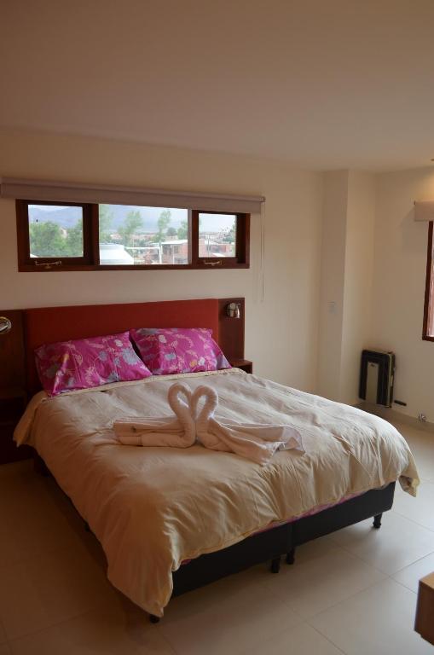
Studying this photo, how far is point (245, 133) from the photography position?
3.48 m

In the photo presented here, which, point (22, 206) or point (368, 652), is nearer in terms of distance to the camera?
point (368, 652)

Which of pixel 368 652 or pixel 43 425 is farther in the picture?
pixel 43 425

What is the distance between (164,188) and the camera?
4.02 meters

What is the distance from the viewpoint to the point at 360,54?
212 centimetres

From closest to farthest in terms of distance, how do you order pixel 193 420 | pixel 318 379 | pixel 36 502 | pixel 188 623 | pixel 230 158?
pixel 188 623 < pixel 193 420 < pixel 36 502 < pixel 230 158 < pixel 318 379

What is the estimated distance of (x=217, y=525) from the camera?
212 cm

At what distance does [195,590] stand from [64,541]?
2.65 feet

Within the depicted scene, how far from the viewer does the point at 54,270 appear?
3705 millimetres

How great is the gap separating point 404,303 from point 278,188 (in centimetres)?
152

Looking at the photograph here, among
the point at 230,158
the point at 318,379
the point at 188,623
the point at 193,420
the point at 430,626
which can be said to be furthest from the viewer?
the point at 318,379

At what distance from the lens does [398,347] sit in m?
4.84

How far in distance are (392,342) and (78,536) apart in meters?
3.29

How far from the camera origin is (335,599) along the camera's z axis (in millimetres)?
2385

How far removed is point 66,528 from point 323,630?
1485mm

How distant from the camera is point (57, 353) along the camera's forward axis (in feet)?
11.4

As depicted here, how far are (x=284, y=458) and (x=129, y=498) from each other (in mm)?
745

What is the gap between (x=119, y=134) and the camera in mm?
3572

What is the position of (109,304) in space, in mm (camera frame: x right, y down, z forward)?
(-800, -175, 3941)

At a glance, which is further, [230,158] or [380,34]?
[230,158]

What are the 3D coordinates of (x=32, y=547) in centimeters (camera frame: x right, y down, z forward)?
(-96, 114, 275)

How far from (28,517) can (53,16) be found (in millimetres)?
2539

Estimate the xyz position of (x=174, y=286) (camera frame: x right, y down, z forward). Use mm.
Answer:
(-343, -326, 4262)
